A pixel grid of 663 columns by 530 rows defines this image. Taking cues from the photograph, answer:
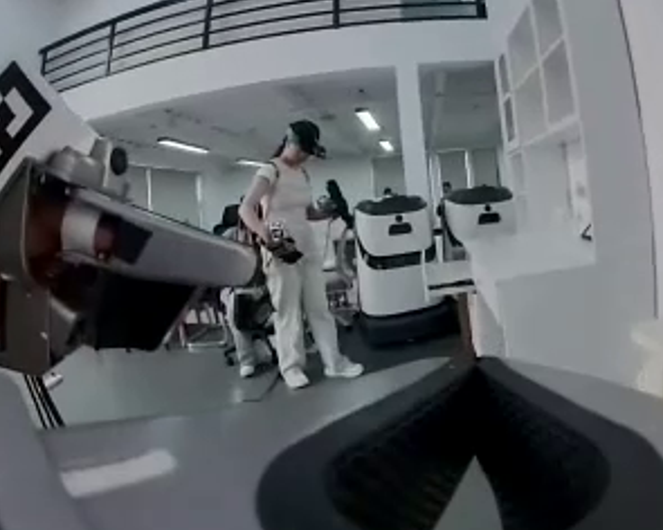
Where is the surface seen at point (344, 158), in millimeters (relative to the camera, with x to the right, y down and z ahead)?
(151, -1643, 5279)

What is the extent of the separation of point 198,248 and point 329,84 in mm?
3567

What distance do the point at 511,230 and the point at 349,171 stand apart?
3.56 metres

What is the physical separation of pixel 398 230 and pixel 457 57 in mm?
1770

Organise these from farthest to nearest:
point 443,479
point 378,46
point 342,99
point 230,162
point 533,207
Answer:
point 230,162, point 342,99, point 378,46, point 533,207, point 443,479

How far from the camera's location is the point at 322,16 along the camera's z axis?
2.93m

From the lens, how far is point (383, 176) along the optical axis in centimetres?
517.5

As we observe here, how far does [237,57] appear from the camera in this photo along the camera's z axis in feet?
10.36

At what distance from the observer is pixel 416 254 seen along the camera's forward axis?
2.33 metres

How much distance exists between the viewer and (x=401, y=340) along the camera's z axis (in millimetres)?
2453

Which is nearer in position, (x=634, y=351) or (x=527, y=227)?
(x=634, y=351)

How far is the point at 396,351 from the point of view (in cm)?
242.2

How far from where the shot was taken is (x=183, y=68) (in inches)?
131.46

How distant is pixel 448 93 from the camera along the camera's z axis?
3550 millimetres

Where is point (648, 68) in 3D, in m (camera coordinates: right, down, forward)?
(0.943, -0.606, 0.620)

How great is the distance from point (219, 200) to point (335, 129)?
2757 mm

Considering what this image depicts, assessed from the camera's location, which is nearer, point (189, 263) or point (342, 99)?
point (189, 263)

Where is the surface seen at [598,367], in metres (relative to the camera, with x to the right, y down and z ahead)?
(0.879, 0.413, 0.939)

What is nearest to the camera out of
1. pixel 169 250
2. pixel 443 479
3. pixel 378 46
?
pixel 443 479

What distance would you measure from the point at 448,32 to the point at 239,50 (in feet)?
6.77

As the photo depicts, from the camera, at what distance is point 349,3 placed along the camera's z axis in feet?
9.31

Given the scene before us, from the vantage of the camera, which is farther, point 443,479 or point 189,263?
point 189,263

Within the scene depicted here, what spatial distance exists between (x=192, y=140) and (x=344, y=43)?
3156mm
